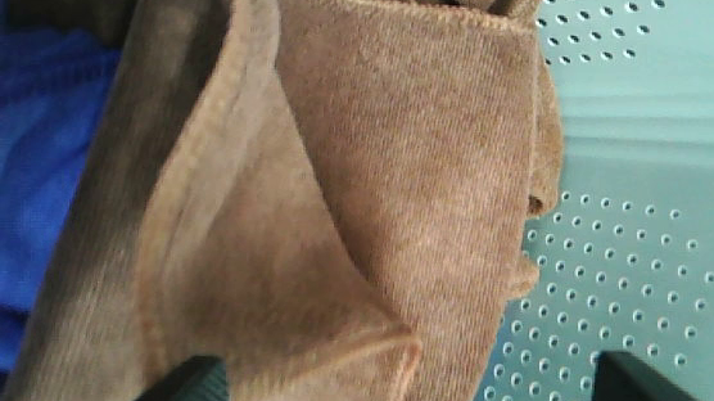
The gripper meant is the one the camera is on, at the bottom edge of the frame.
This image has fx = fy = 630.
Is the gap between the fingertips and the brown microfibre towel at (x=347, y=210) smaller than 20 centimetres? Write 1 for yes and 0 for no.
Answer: 1
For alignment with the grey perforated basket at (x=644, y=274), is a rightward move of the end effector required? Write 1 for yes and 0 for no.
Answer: 1
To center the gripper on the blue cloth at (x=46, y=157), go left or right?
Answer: left
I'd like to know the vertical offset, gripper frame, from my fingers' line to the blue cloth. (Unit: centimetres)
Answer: up by 3.6 centimetres
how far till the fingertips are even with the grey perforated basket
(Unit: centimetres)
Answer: ~12.1 centimetres
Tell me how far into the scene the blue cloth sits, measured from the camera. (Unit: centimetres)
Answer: ~15.0 centimetres
